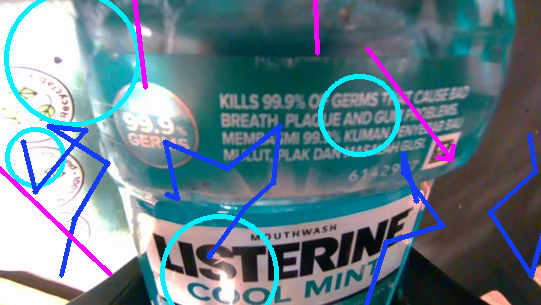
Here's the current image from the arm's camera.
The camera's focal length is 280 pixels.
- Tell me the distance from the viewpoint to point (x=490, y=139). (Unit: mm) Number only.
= 120
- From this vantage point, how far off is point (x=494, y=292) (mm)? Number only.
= 175
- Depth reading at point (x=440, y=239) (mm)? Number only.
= 149
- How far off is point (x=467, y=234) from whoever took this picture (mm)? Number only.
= 149
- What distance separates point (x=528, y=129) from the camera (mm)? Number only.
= 119
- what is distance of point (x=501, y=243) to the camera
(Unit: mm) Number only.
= 155
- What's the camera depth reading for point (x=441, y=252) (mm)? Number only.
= 154
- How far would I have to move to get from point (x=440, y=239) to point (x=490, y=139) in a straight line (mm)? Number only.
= 61
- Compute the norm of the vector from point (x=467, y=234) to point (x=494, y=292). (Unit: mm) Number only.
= 64
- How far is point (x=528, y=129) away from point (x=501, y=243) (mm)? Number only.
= 74
